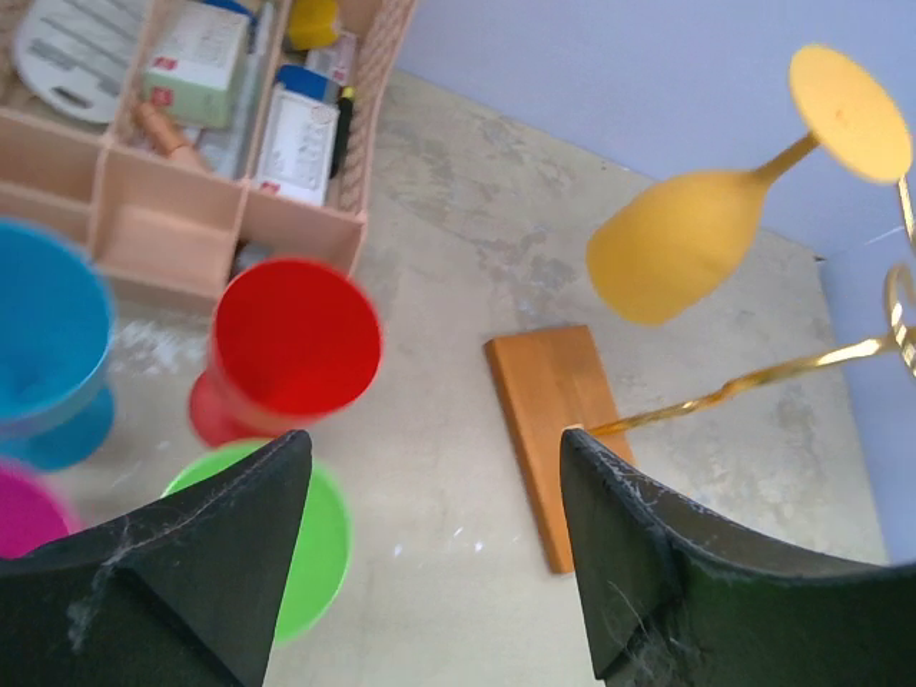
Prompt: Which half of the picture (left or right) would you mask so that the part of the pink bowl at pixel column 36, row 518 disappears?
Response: left

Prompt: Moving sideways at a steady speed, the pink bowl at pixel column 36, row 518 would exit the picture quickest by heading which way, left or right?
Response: left

